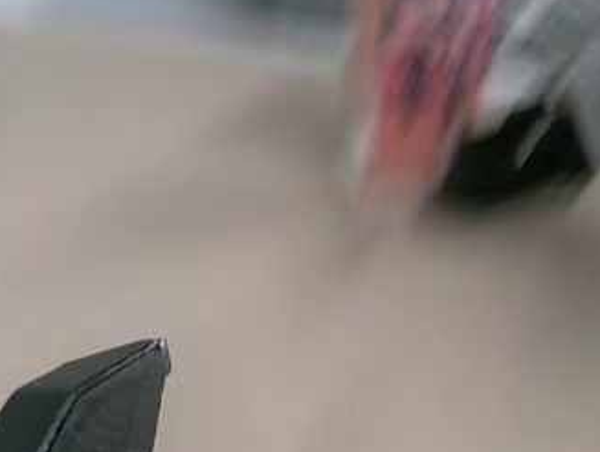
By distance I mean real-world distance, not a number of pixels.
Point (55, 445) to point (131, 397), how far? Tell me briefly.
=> roughly 2.2 cm
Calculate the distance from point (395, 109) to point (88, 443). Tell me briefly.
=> Around 34.1 cm, point to point.
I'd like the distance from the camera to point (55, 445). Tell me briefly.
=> 6.8 cm or so.
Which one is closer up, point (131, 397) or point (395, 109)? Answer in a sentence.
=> Pretty sure it's point (131, 397).
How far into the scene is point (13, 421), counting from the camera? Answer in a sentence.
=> Its depth is about 7.3 cm.
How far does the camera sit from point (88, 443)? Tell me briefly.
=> About 7.5 cm.
